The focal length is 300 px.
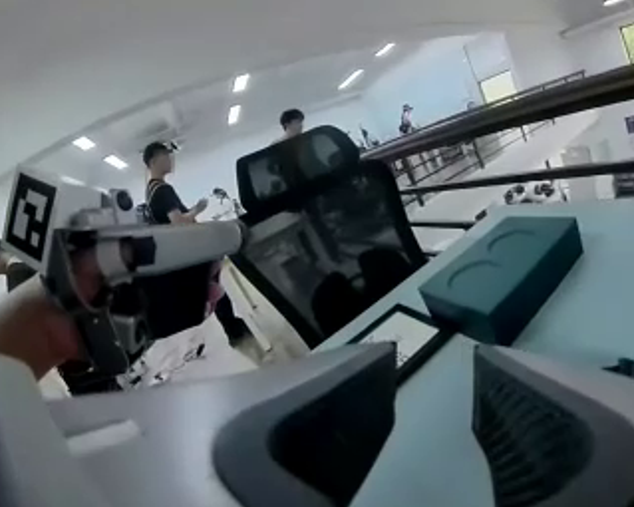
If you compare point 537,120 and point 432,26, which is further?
point 432,26

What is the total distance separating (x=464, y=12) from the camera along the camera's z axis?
314.5 centimetres

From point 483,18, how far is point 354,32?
2462mm

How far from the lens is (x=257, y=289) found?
83.0 centimetres

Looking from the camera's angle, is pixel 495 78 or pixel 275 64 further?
pixel 495 78

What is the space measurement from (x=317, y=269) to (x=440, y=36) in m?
4.199

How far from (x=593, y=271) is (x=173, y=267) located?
1.659 feet

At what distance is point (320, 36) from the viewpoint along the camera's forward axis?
2.722 meters

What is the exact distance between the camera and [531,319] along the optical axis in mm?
332

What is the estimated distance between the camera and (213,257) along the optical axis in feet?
0.748

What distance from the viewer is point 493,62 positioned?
3.848 metres

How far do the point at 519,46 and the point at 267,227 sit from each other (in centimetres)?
563.3

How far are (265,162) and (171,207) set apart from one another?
2035 mm

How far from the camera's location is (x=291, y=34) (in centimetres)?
264.0

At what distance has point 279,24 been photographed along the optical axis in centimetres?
258.6

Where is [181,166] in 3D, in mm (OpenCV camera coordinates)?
(-2804, -1642, 6167)

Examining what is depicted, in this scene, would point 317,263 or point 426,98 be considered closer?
point 317,263

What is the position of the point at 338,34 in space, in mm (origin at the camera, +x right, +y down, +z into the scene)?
(71, -2316, 2774)

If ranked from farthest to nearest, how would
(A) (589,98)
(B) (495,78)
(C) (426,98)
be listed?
(C) (426,98), (B) (495,78), (A) (589,98)

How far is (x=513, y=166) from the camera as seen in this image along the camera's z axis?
3.657 metres

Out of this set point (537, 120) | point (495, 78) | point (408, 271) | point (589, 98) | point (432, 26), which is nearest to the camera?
point (589, 98)

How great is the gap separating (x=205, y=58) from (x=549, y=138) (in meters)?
5.214

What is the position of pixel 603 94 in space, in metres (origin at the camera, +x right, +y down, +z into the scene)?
(0.593, -0.338, 0.381)
